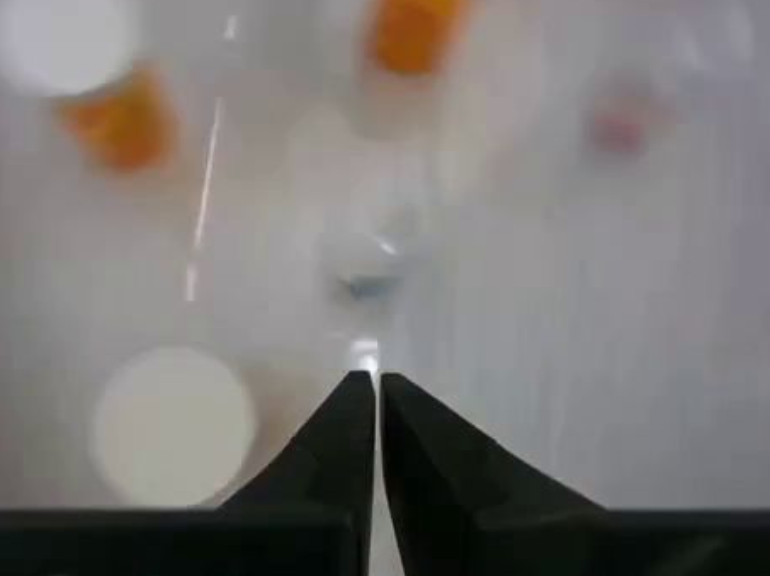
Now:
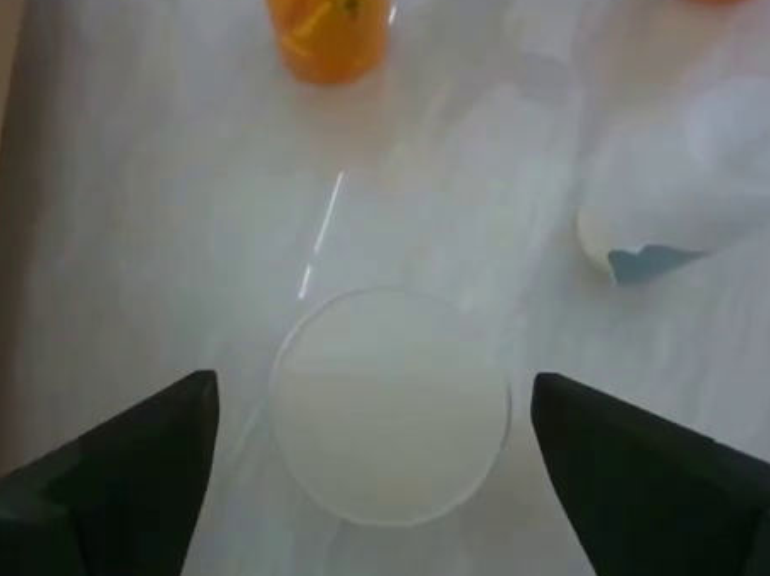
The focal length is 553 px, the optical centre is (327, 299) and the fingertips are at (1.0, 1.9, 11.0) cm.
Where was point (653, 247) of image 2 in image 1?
[357, 276]
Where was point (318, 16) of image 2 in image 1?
[110, 118]
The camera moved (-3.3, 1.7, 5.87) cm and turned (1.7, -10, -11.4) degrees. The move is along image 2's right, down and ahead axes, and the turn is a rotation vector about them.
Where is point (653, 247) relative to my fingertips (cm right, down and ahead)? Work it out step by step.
In image 1: (357, 276)
Lens distortion: small
Without the rotation = (357, 276) rotated by (-1.7, 10, 11.4) degrees = (458, 308)
Disparity in x = 458 - 653 = -195 px
Pixels from centre = 458 - 327 = 131 px
Depth = (focal length * move right - pixels from centre * move ahead) / disparity = (553 * (-3.3) - 131 * 5.87) / (-195) = (-1824.9 - 768.97) / (-195) = -2593.87 / (-195) = 13.3 cm
Right of the camera = (x - centre x) * depth / focal length = (653 - 327) * 13.3 / 553 = 7.8 cm
Down from the camera = (y - centre y) * depth / focal length = (247 - 299) * 13.3 / 553 = -1.3 cm
From the fingertips = (right, down, depth) - fingertips = (7.8, -1.3, 13.3) - (1.0, 1.9, 11.0) = (6.8, -3.2, 2.3) cm
Between the fingers? no
